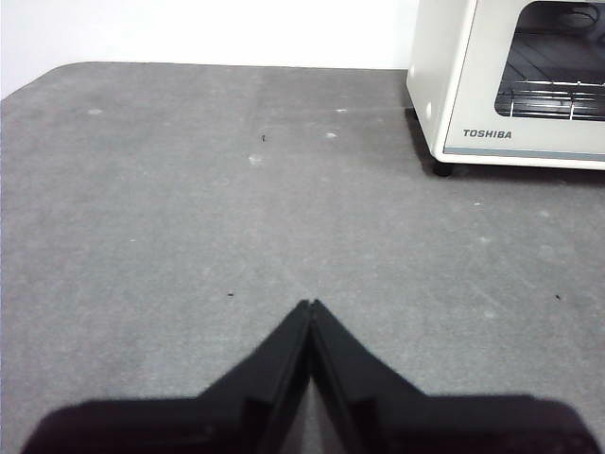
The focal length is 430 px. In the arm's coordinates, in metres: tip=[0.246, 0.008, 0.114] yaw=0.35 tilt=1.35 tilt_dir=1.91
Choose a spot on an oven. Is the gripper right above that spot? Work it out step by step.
Oven: pixel (509, 80)
Spot straight below the gripper: below the image
Error right in the image ≈ 0.157 m
Error up in the image ≈ 0.260 m
Image right, in the arm's axes = (cos(yaw), sin(yaw)) = (cos(0.35), sin(0.35)) = (0.939, 0.343)
Image up, in the arm's axes = (-sin(yaw), cos(yaw)) = (-0.343, 0.939)
Move = error right × image right + error up × image up = 0.157 × (0.939, 0.343) + 0.260 × (-0.343, 0.939) = (0.058, 0.298) m
Target = tip + move = (0.246, 0.008) + (0.058, 0.298) = (0.304, 0.306) m
Distance to move = √(0.058² + 0.298²) = 0.304 m
Lined up (within 0.02 m)? 0.304 ≥ 0.02, so no
